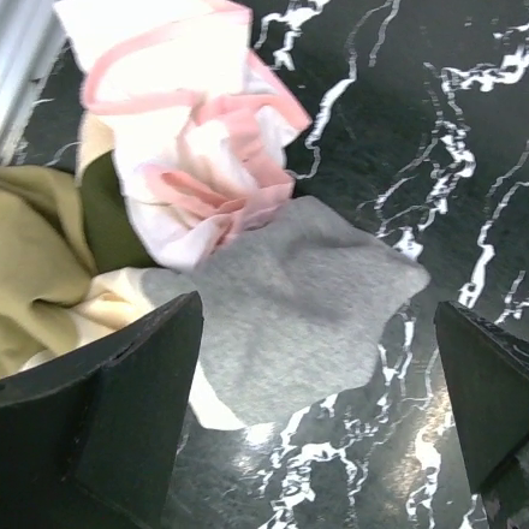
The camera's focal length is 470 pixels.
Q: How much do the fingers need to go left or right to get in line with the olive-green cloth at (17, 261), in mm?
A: 141 to the left
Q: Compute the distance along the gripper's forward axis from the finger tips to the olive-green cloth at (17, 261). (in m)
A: 0.049
